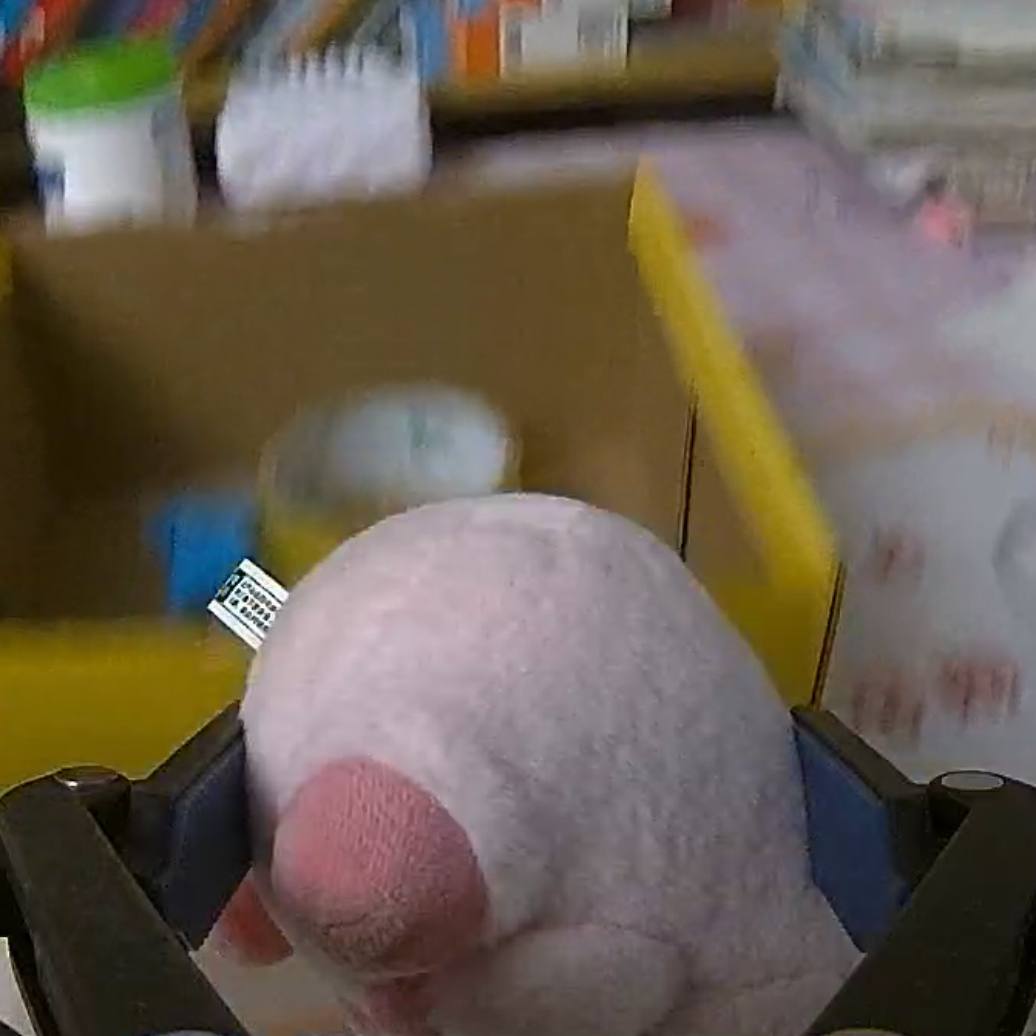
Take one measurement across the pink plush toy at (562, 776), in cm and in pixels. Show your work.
Physical span ~ 5.8 cm
Opposite edges: (247, 747), (802, 798)
Span in the image = sqrt((802 - 247)**2 + (798 - 747)**2) = 557 px
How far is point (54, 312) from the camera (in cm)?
39.5
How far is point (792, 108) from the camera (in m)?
0.727
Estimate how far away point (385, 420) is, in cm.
41.5
